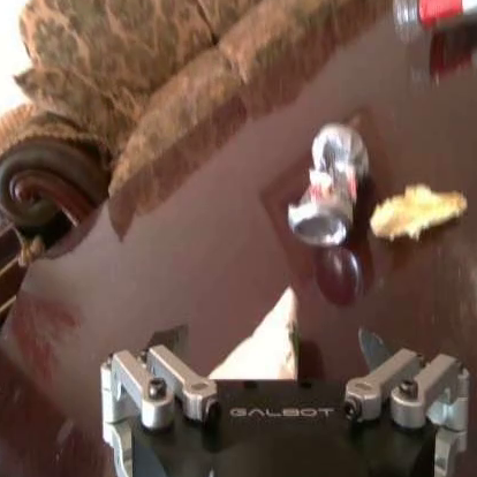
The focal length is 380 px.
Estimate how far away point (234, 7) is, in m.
1.665
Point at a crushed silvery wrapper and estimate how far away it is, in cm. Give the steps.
Location: (330, 183)
Edges: (309, 178), (358, 196)
Size in pixels = sqrt((358 - 309)**2 + (196 - 178)**2) = 52 px
Physical size ~ 4.6 cm
Depth = focal length * physical size / size in pixels = 380 * 4.6 / 52 = 33.6 cm
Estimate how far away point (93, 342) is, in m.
0.475
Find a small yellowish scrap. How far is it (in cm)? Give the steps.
Location: (417, 213)
Edges: (405, 190), (426, 230)
Size in pixels = sqrt((426 - 405)**2 + (230 - 190)**2) = 45 px
Physical size ~ 3.8 cm
Depth = focal length * physical size / size in pixels = 380 * 3.8 / 45 = 32.1 cm
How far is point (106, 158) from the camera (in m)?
1.303
